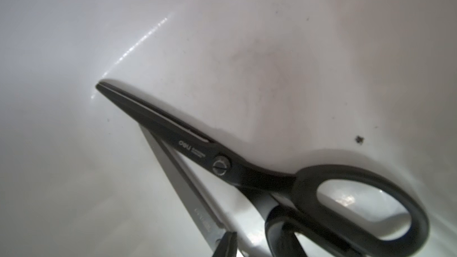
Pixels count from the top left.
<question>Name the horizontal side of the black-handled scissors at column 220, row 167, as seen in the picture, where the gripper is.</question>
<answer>Right.</answer>
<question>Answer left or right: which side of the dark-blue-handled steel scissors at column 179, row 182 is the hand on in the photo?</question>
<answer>Right.</answer>
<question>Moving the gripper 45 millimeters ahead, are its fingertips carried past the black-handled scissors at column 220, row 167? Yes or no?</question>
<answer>Yes.</answer>
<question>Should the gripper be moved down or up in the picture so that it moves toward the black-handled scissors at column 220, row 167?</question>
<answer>Up.</answer>
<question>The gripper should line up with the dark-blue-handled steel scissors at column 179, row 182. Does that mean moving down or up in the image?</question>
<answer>Up.</answer>
